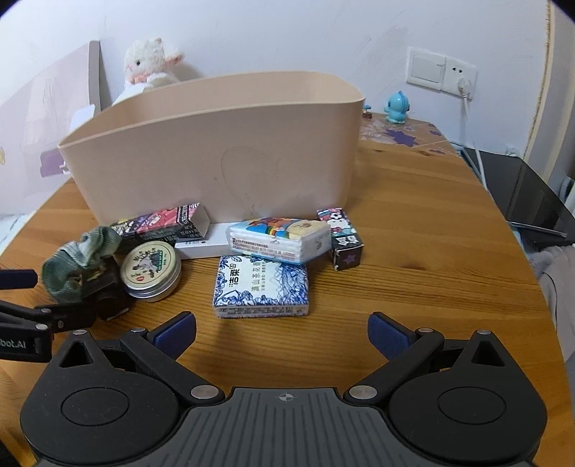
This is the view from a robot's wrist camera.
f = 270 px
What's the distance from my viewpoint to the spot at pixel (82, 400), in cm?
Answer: about 4.2 cm
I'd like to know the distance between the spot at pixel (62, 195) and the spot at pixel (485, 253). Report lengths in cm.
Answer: about 61.2 cm
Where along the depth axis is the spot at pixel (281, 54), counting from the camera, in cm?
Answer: about 46.2 cm
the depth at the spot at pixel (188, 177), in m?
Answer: about 0.193 m
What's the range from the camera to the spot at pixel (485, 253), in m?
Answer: about 0.217 m
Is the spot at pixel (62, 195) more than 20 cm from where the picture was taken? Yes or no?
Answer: yes
